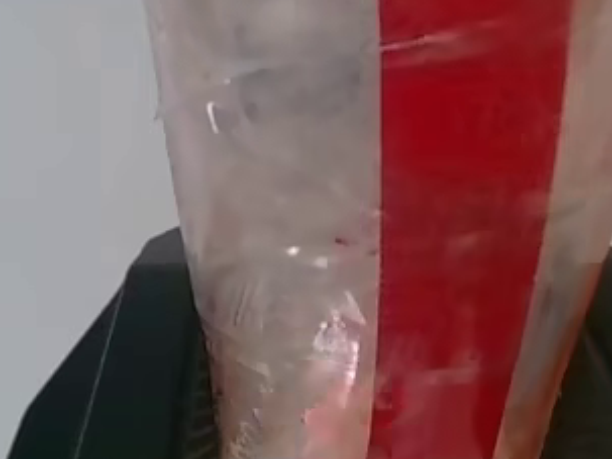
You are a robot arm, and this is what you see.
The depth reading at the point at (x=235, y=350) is 7.4 cm.
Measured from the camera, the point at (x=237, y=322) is 7.2 cm away.
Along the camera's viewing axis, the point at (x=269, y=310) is 7.0 cm out.
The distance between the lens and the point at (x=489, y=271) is 6.5 cm.
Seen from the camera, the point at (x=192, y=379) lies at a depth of 6.7 cm.
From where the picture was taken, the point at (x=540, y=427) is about 7.6 cm away.
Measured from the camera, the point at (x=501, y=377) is 7.0 cm away.
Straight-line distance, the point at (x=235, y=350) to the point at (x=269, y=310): 0.6 cm.
